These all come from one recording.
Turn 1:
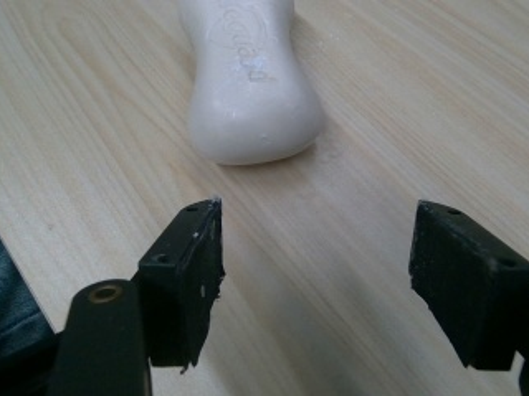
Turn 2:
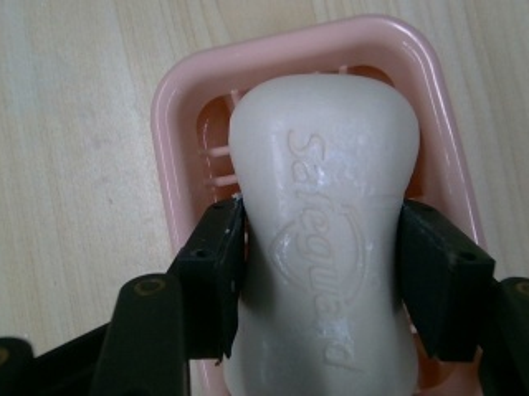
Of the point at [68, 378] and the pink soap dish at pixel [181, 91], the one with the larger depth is the pink soap dish at pixel [181, 91].
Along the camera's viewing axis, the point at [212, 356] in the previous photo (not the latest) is 4.9 in out.
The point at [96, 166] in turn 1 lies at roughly 6.0 in from the camera.
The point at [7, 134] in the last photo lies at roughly 5.7 in from the camera.
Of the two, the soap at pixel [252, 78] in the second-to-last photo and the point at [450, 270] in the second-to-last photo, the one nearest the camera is the point at [450, 270] in the second-to-last photo.
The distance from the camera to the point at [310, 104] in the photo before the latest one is 5.2 in.
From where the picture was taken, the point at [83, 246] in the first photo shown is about 5.6 in away.
